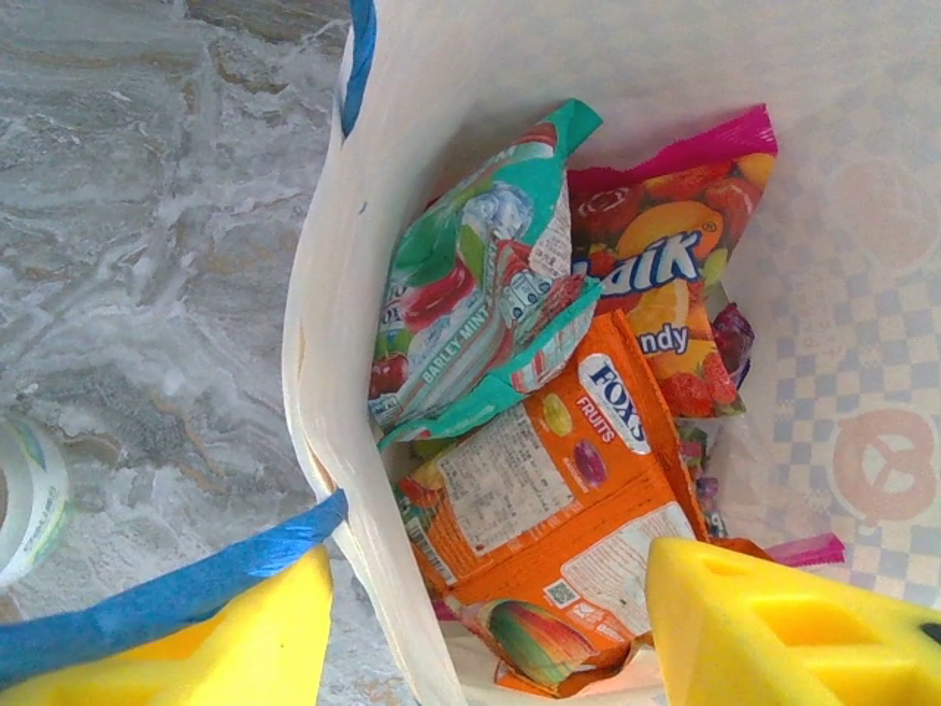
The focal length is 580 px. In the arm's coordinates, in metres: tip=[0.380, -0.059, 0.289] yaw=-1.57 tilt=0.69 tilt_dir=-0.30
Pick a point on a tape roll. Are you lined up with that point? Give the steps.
Tape roll: pixel (22, 500)
Where the gripper would land if it went straight down: (379, 502)
Error right in the image ≈ -0.171 m
Error up in the image ≈ 0.003 m
Image right, in the arm's axes = (cos(yaw), sin(yaw)) = (cos(-1.57), sin(-1.57)) = (0.001, -1.000)
Image up, in the arm's axes = (-sin(yaw), cos(yaw)) = (1.000, 0.001)
Move = error right × image right + error up × image up = -0.171 × (0.001, -1.000) + 0.003 × (1.000, 0.001) = (0.003, 0.171) m
Target = tip + move = (0.380, -0.059) + (0.003, 0.171) = (0.383, 0.112) m
Distance to move = √(0.003² + 0.171²) = 0.171 m
Lined up (within 0.02 m)? 0.171 ≥ 0.02, so no
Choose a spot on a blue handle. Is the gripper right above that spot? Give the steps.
Blue handle: pixel (177, 589)
Where the gripper would land if it went straight down: (379, 502)
Error right in the image ≈ -0.043 m
Error up in the image ≈ 0.001 m
Image right, in the arm's axes = (cos(yaw), sin(yaw)) = (cos(-1.57), sin(-1.57)) = (0.001, -1.000)
Image up, in the arm's axes = (-sin(yaw), cos(yaw)) = (1.000, 0.001)
Move = error right × image right + error up × image up = -0.043 × (0.001, -1.000) + 0.001 × (1.000, 0.001) = (0.001, 0.043) m
Target = tip + move = (0.380, -0.059) + (0.001, 0.043) = (0.381, -0.016) m
Distance to move = √(0.001² + 0.043²) = 0.043 m
Lined up (within 0.02 m)? 0.043 ≥ 0.02, so no
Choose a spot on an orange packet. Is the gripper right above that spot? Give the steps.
Orange packet: pixel (574, 500)
Where the gripper would land if it went straight down: (379, 502)
Error right in the image ≈ 0.068 m
Error up in the image ≈ 0.006 m
Image right, in the arm's axes = (cos(yaw), sin(yaw)) = (cos(-1.57), sin(-1.57)) = (0.001, -1.000)
Image up, in the arm's axes = (-sin(yaw), cos(yaw)) = (1.000, 0.001)
Move = error right × image right + error up × image up = 0.068 × (0.001, -1.000) + 0.006 × (1.000, 0.001) = (0.006, -0.068) m
Target = tip + move = (0.380, -0.059) + (0.006, -0.068) = (0.386, -0.127) m
Distance to move = √(0.006² + (-0.068)²) = 0.068 m
Lined up (within 0.02 m)? 0.068 ≥ 0.02, so no
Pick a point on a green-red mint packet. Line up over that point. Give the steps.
Green-red mint packet: pixel (471, 280)
Where the gripper would land if it went straight down: (379, 502)
Error right in the image ≈ 0.024 m
Error up in the image ≈ 0.094 m
Image right, in the arm's axes = (cos(yaw), sin(yaw)) = (cos(-1.57), sin(-1.57)) = (0.001, -1.000)
Image up, in the arm's axes = (-sin(yaw), cos(yaw)) = (1.000, 0.001)
Move = error right × image right + error up × image up = 0.024 × (0.001, -1.000) + 0.094 × (1.000, 0.001) = (0.094, -0.024) m
Target = tip + move = (0.380, -0.059) + (0.094, -0.024) = (0.474, -0.083) m
Distance to move = √(0.094² + (-0.024)²) = 0.097 m
Lined up before the move (within 0.02 m)? 0.097 ≥ 0.02, so no
